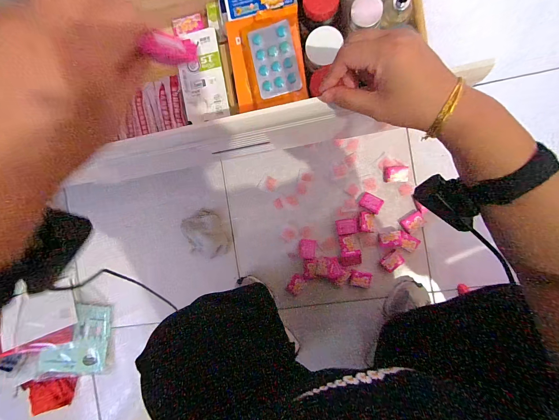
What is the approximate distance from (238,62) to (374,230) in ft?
1.64

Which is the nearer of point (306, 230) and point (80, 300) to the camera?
point (306, 230)

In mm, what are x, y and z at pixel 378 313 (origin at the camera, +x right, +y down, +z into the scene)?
(253, 265, 656)

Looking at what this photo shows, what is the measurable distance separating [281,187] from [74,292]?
0.71m

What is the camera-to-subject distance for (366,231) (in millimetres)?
660

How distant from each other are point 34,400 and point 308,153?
3.760 ft

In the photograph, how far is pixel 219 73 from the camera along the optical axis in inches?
14.45

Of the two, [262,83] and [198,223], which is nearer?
[262,83]

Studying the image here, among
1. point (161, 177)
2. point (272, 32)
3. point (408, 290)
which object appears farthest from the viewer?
point (161, 177)

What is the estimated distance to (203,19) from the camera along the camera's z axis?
0.43m

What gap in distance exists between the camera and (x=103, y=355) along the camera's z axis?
0.77 meters

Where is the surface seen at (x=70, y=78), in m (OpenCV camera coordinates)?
(-0.107, -0.067, 0.129)

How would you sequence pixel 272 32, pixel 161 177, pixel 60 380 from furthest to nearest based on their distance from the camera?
pixel 60 380 > pixel 161 177 > pixel 272 32

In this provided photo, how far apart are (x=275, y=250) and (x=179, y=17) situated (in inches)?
21.62

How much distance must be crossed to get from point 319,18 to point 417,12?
12.6cm

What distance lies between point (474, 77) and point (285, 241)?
523mm

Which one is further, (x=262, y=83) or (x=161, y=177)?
(x=161, y=177)

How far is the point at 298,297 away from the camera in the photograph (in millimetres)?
707

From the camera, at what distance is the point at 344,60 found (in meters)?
0.24

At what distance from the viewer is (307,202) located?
693 millimetres

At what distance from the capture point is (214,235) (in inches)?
28.97

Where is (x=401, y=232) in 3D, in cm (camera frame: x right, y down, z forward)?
(30.9, 5.9, 65.1)

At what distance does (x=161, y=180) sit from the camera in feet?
2.35
